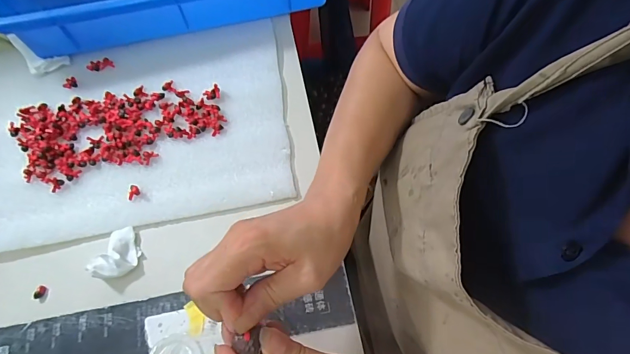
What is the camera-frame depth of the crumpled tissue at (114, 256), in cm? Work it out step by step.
Edges: (132, 226), (93, 277)
Actual size across the view: about 5.9 cm
Apparent size = sqrt((132 - 93)^2 + (277 - 226)^2) = 64 px
Focal length: about 370 px
Depth = focal length * actual size / apparent size = 370 * 5.9 / 64 = 34.1 cm
